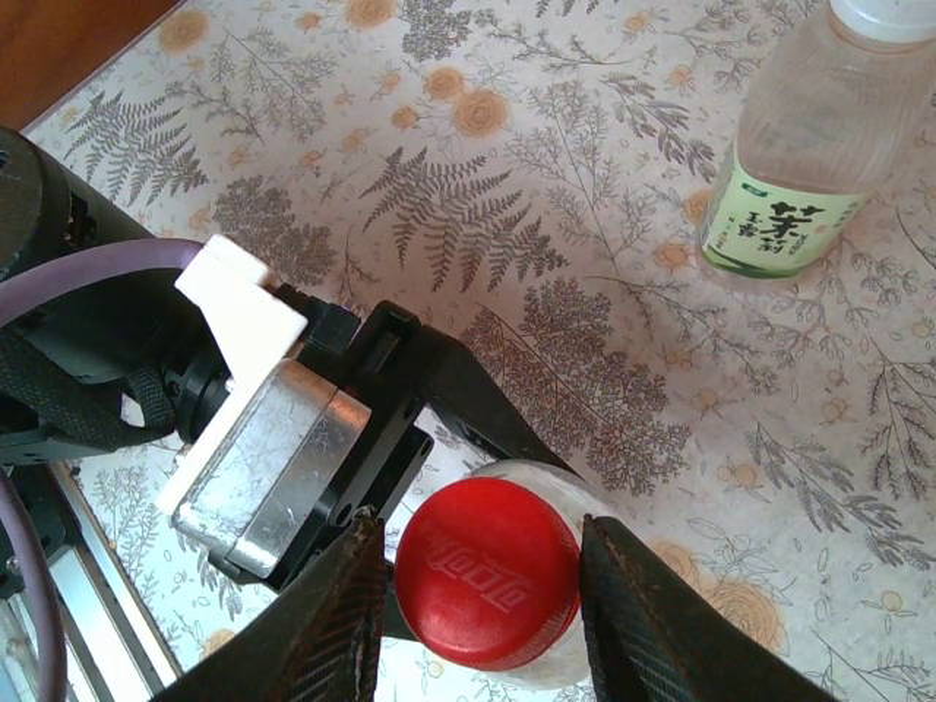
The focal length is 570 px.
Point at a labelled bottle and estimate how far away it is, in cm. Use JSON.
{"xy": [797, 161], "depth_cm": 22.1}
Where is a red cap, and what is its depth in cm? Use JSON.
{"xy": [490, 563], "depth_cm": 9.2}
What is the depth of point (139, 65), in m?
0.493
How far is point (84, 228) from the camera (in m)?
0.152
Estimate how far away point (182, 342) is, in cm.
19.9
